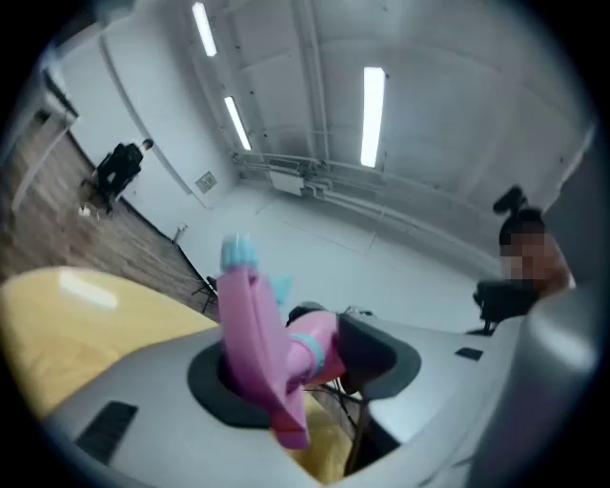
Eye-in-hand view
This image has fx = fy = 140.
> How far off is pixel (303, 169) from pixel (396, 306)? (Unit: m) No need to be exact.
4.2m
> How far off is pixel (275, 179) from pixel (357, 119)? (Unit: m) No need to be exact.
2.9m
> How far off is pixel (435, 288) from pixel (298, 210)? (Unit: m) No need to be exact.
4.2m
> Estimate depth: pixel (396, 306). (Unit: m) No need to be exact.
2.6m
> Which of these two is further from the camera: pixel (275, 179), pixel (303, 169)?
pixel (275, 179)
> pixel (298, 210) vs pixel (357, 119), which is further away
pixel (298, 210)
